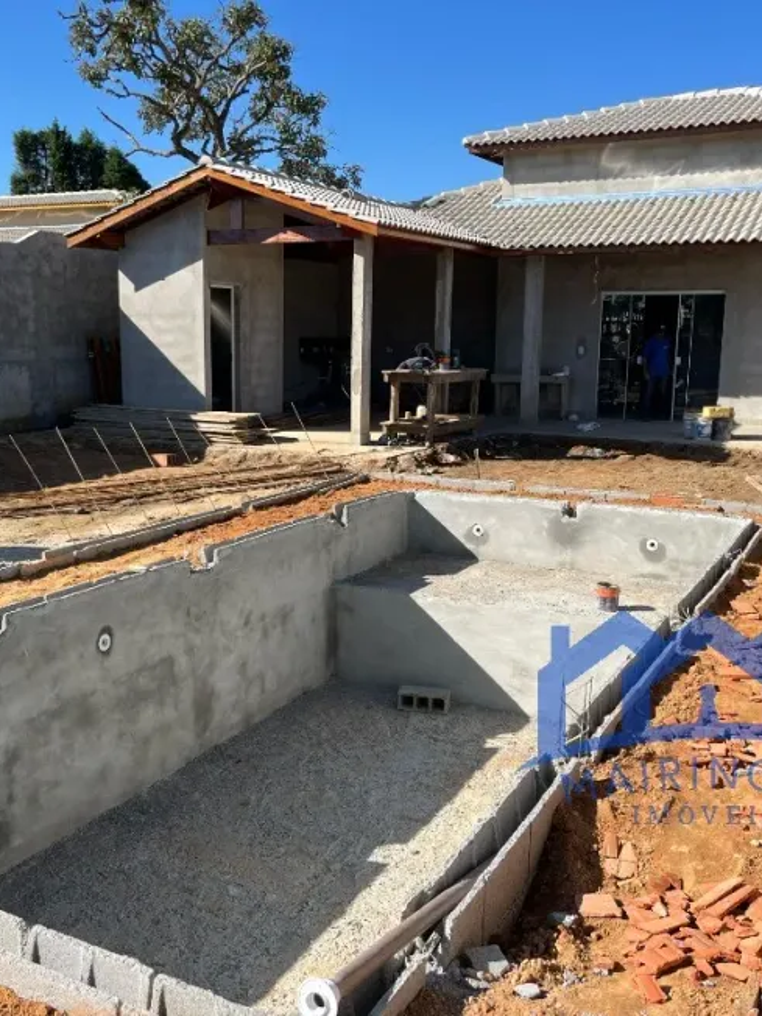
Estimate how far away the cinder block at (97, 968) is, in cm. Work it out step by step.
Edge pixels: (28, 932), (150, 994)
Real span ≈ 40.8 cm
Span in the image = sqrt((150 - 28)^2 + (994 - 932)^2) = 137 px
Focal length ≈ 980 px
Depth = focal length * real span / span in the image = 980 * 40.8 / 137 = 291.9 cm
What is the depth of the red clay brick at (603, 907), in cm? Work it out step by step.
Edge pixels: (577, 910), (622, 910)
Real span ≈ 20.5 cm
Span in the image = 622 - 577 = 45 px
Depth = focal length * real span / span in the image = 980 * 20.5 / 45 = 446.4 cm
